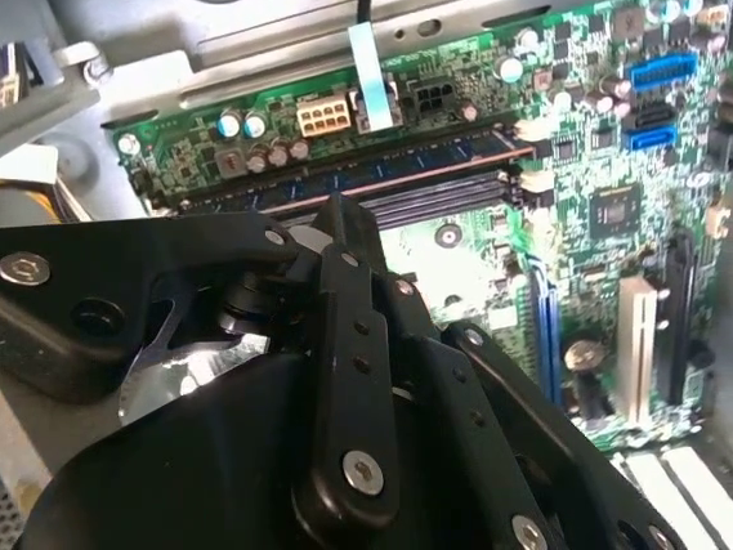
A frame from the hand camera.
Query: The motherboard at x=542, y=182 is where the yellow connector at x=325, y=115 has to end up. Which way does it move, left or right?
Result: Right
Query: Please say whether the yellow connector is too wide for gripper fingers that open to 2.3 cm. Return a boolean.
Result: False
